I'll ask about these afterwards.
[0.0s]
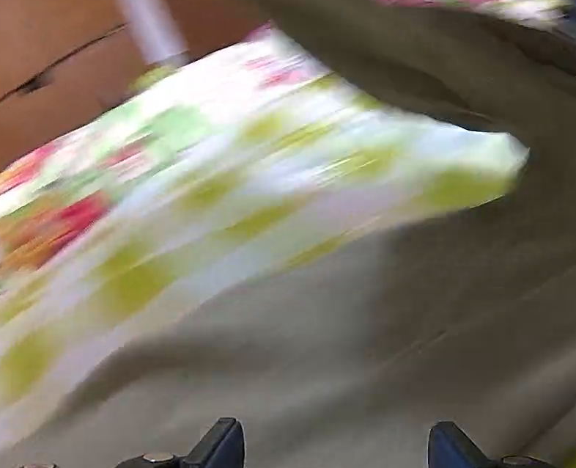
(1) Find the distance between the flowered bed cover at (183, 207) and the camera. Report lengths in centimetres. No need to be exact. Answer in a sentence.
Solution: Relative to the camera, the flowered bed cover at (183, 207) sits at a depth of 55 cm.
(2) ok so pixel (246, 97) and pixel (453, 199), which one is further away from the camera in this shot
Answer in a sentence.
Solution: Given pixel (246, 97) and pixel (453, 199), the farther one from the lens is pixel (246, 97).
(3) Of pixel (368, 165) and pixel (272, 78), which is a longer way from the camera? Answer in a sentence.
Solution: From the camera's viewpoint, the farther of pixel (368, 165) and pixel (272, 78) is pixel (272, 78).
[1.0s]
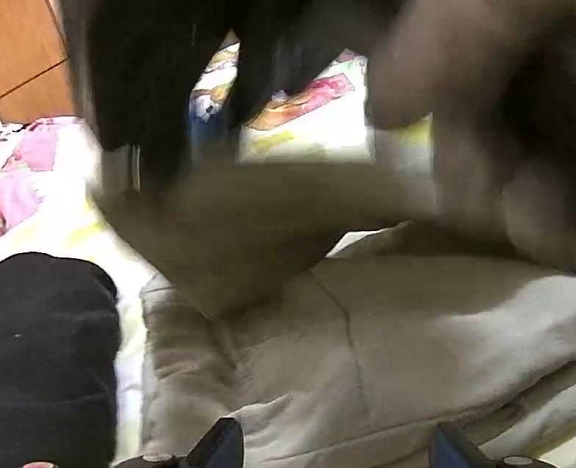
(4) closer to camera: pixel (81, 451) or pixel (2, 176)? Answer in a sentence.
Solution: Of pixel (81, 451) and pixel (2, 176), nearest the camera position is pixel (81, 451).
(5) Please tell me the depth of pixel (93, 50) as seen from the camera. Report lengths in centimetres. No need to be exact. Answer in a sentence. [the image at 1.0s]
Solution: In camera coordinates, pixel (93, 50) has a depth of 13 cm.
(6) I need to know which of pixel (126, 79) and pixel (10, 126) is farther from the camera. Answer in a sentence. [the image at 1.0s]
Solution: In terms of distance to the camera, between pixel (126, 79) and pixel (10, 126) the larger belongs to pixel (10, 126).
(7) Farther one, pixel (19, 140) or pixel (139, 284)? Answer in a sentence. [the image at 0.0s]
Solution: As for pixel (19, 140) and pixel (139, 284), the farther away is pixel (19, 140).
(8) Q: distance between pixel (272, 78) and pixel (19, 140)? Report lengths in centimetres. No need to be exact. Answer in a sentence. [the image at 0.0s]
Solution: Pixel (272, 78) and pixel (19, 140) sit about 171 cm from each other.
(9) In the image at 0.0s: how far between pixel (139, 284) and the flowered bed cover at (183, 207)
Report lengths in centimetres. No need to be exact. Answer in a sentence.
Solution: The actual distance between pixel (139, 284) and the flowered bed cover at (183, 207) is close to 15 cm.
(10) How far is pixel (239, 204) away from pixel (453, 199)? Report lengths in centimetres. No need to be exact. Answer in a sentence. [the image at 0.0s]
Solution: In the real scene, pixel (239, 204) and pixel (453, 199) are separated by 20 cm, point to point.
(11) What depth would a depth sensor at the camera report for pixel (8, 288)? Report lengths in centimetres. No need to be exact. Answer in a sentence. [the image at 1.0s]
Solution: Pixel (8, 288) lies at roughly 34 cm from the camera.
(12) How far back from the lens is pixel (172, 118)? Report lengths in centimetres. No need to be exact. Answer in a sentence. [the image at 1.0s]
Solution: The depth of pixel (172, 118) is 17 cm.
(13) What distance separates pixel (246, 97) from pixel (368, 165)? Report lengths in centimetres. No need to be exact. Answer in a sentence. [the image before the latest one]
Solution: The distance from pixel (246, 97) to pixel (368, 165) is 40 cm.
